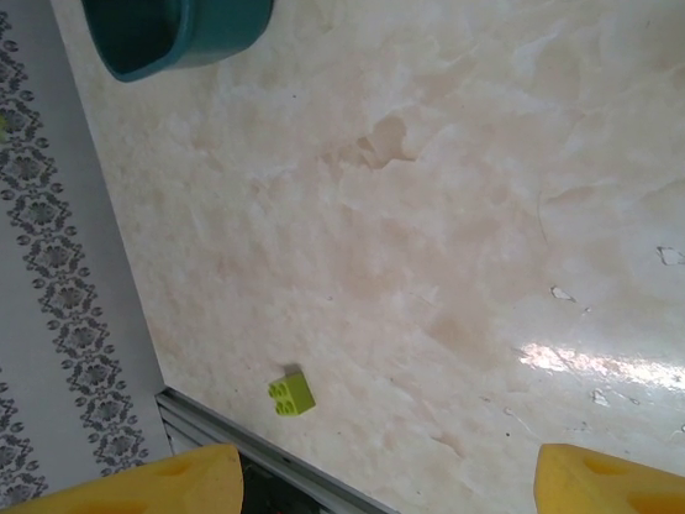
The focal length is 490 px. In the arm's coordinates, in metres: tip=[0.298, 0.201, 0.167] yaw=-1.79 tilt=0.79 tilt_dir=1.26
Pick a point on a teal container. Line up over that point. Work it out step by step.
Teal container: pixel (151, 26)
Going straight down, the gripper lands at: (657, 267)
Gap right in the image ≈ -0.379 m
Gap up in the image ≈ 0.113 m
Image right, in the arm's axes = (cos(yaw), sin(yaw)) = (cos(-1.79), sin(-1.79)) = (-0.217, -0.976)
Image up, in the arm's axes = (-sin(yaw), cos(yaw)) = (0.976, -0.217)
Move = gap right * image right + gap up * image up = -0.379 * (-0.217, -0.976) + 0.113 * (0.976, -0.217) = (0.193, 0.345) m
Target = tip + move = (0.298, 0.201) + (0.193, 0.345) = (0.491, 0.546) m
Distance to move = sqrt(0.193^2 + 0.345^2) = 0.395 m
Lined up to begin with (within 0.02 m)? 0.395 >= 0.02, so no
